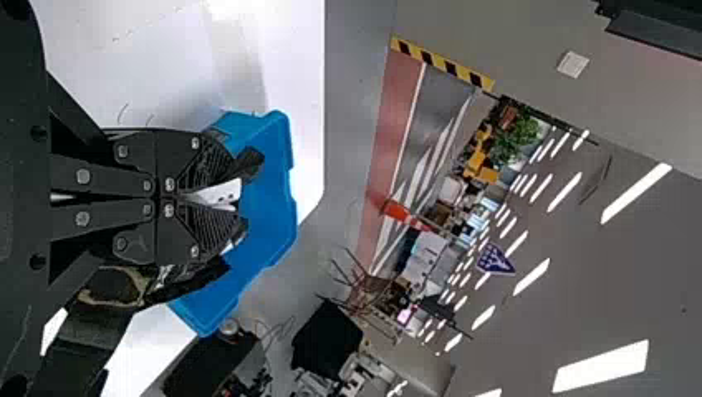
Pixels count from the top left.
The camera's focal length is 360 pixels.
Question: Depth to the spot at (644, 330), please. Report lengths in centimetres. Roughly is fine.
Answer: 283 cm.

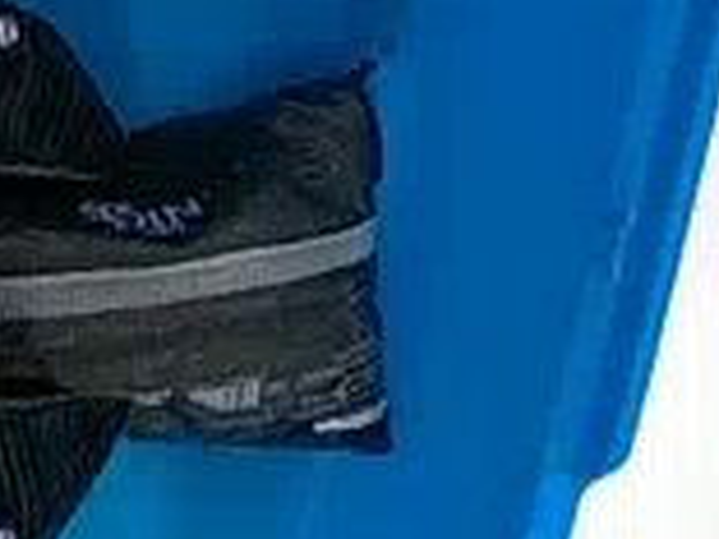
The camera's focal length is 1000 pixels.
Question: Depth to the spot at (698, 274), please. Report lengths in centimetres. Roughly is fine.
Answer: 30 cm.

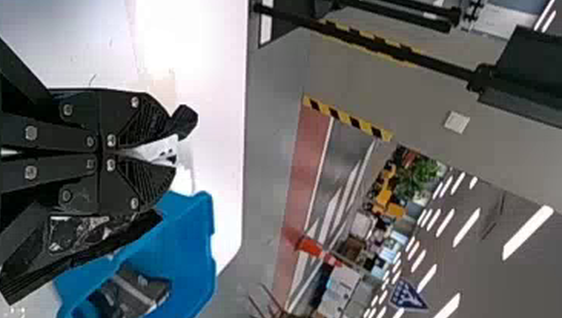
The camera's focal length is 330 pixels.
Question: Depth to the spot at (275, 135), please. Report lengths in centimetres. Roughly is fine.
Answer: 276 cm.

